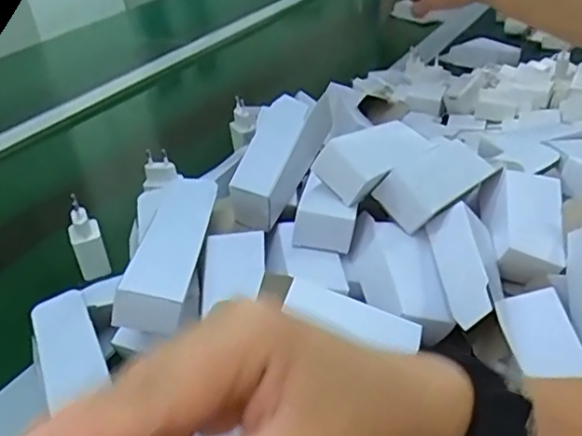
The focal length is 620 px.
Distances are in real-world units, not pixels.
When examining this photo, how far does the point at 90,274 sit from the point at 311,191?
25.6cm

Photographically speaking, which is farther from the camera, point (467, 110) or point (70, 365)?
point (467, 110)

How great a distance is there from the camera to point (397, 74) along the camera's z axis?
33.16 inches

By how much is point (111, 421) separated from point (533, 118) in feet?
2.06

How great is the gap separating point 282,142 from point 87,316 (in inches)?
8.45

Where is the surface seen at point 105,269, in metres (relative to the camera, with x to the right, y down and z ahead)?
(-0.181, 0.051, 0.605)

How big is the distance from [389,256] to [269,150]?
6.61 inches

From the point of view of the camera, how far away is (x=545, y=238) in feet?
1.45

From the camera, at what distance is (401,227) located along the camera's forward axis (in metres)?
0.46

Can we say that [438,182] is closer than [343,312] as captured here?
No

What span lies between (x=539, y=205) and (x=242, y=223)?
22.7 cm

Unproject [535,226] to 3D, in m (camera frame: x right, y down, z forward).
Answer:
(0.177, 0.006, 0.447)

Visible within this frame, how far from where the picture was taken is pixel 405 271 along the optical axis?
42.6cm

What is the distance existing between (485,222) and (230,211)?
196 millimetres

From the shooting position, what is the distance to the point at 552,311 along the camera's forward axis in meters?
0.41

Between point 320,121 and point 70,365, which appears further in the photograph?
point 320,121

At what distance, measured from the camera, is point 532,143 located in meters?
0.57

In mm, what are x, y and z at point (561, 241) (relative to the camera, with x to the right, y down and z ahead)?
(192, 17, 440)

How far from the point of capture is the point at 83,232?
1.928 ft

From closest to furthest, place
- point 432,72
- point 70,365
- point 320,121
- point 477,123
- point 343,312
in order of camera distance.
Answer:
point 343,312
point 70,365
point 320,121
point 477,123
point 432,72

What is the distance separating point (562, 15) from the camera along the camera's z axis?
634 mm

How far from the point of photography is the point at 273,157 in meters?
0.55

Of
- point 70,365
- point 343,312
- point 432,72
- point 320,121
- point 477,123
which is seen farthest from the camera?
point 432,72
